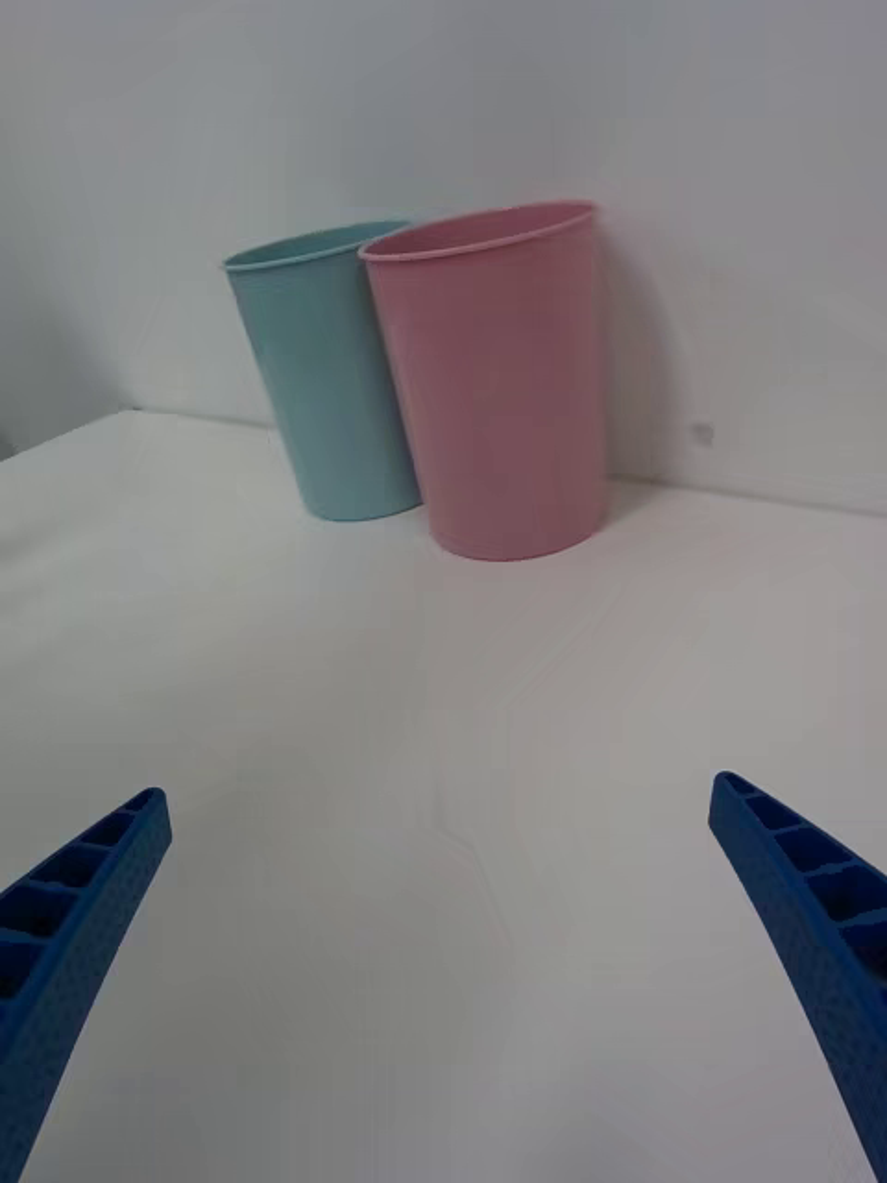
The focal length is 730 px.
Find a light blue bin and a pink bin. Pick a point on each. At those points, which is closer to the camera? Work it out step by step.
Light blue bin: pixel (331, 372), depth: about 57.5 cm
Pink bin: pixel (496, 379), depth: about 47.8 cm
Depths: 47.8 < 57.5
Answer: pink bin
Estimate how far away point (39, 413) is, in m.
1.35
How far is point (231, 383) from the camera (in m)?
0.92
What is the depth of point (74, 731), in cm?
47.4
